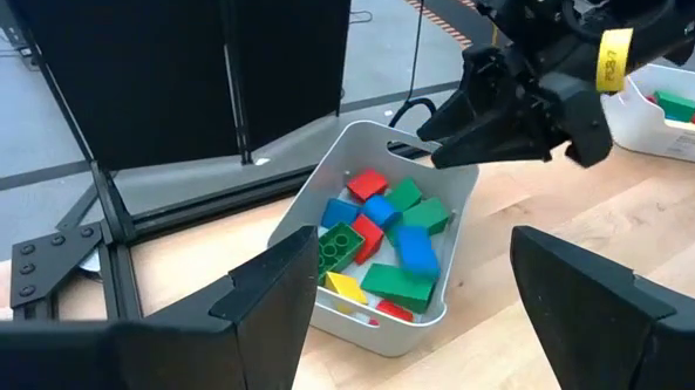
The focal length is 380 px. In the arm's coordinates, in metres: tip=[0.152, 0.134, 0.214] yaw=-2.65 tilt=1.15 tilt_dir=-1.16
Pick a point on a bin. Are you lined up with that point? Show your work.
Bin: at (387, 332)
Going straight down, the gripper lands: below the picture
Gap right in the picture: about 0.028 m
Gap up in the picture: about 0.056 m
Picture right, in the arm's axes = (cos(yaw), sin(yaw)) = (cos(-2.65), sin(-2.65)) = (-0.882, -0.472)
Picture up, in the arm's axes = (-sin(yaw), cos(yaw)) = (0.472, -0.882)
Move = gap right * picture right + gap up * picture up = 0.028 * (-0.882, -0.472) + 0.056 * (0.472, -0.882) = (0.002, -0.063) m
New position = tip + move = (0.152, 0.134) + (0.002, -0.063) = (0.154, 0.071) m
Distance to move = sqrt(0.002^2 + (-0.063)^2) = 0.063 m
Lined up (within 0.02 m)? 0.063 >= 0.02, so no
